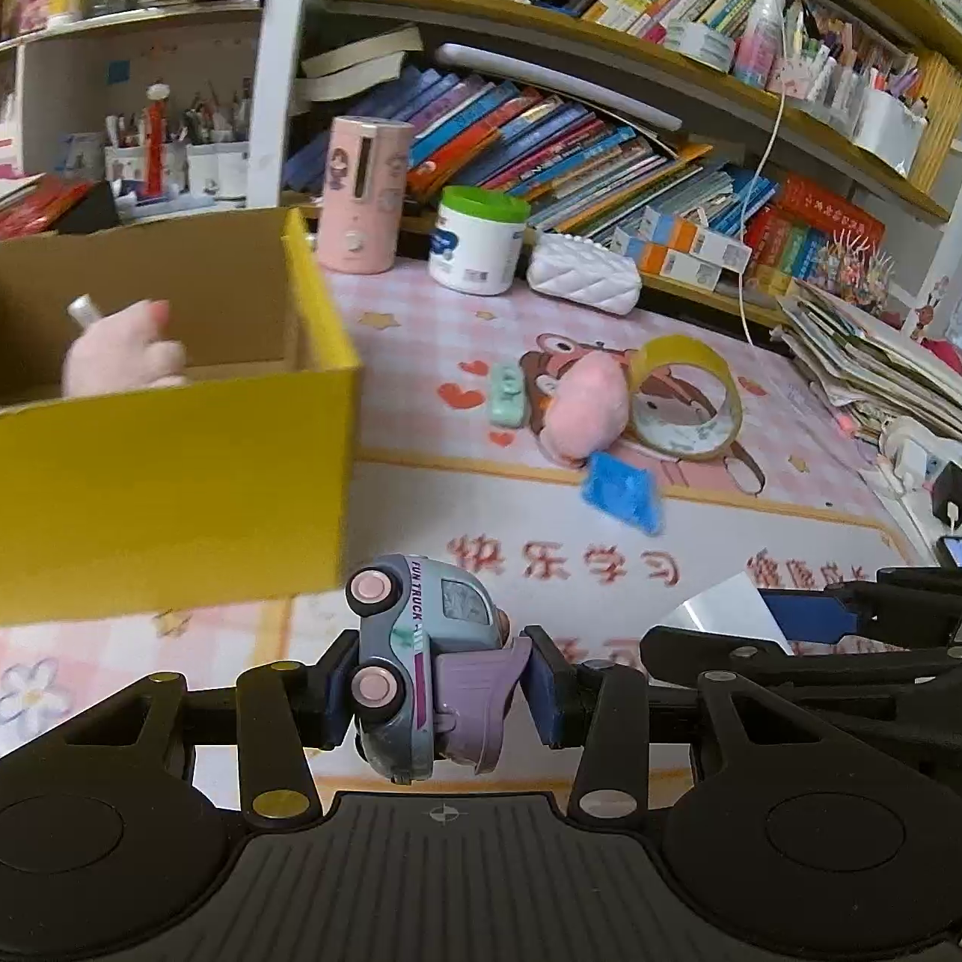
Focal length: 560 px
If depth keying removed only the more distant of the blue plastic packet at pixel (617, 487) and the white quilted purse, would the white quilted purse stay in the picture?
No.
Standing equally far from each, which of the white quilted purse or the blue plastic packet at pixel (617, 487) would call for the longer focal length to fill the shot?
The blue plastic packet.
